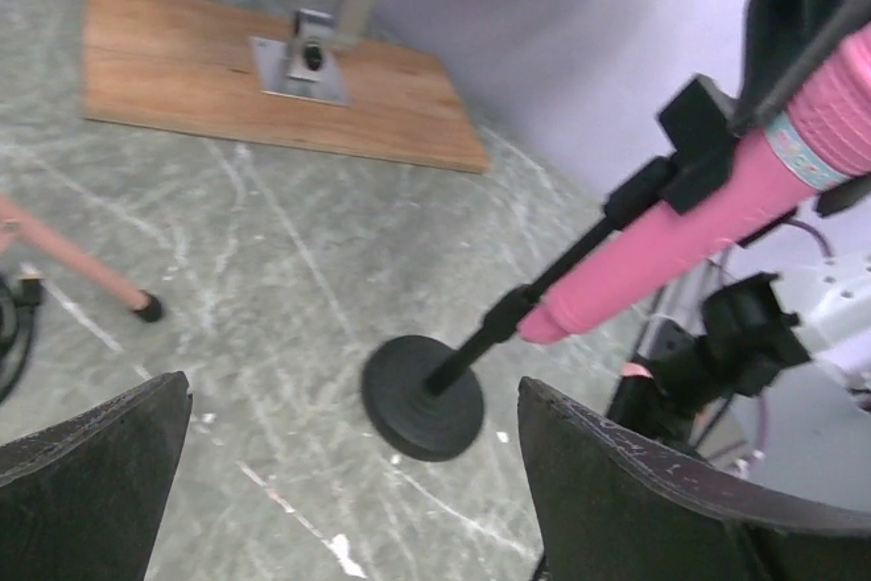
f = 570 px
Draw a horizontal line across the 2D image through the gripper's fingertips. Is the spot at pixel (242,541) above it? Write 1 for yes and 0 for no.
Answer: 0.
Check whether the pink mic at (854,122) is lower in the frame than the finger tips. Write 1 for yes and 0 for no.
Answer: 0.
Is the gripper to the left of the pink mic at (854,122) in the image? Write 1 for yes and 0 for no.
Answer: 1
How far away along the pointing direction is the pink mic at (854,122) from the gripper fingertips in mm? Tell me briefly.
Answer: 63 millimetres along the approach axis.
